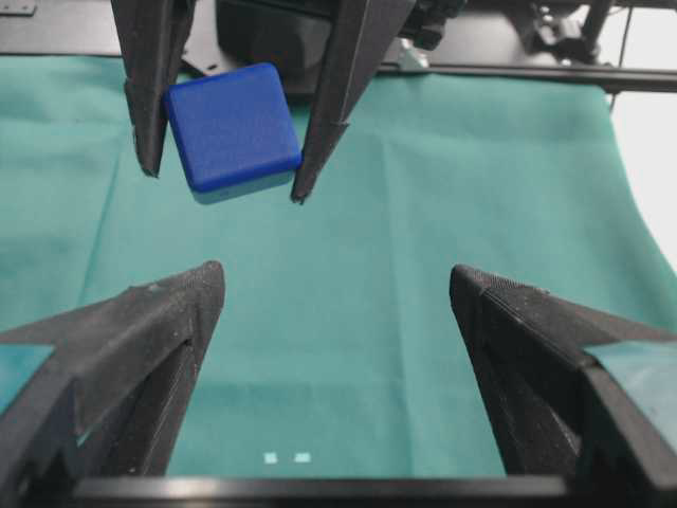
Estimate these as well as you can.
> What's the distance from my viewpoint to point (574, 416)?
3.9 inches.
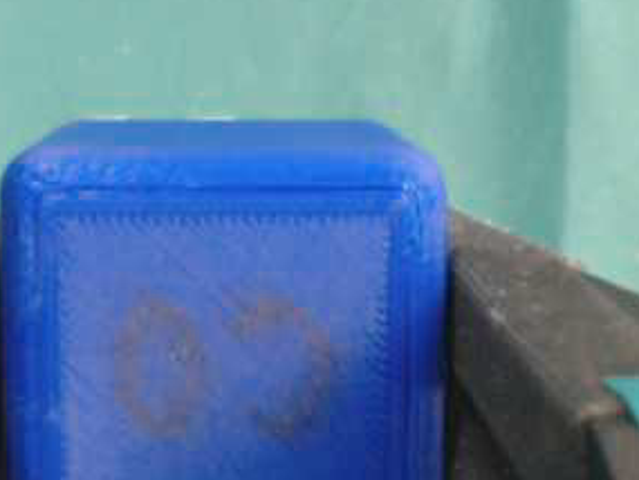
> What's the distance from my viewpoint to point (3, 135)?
11.4 inches.
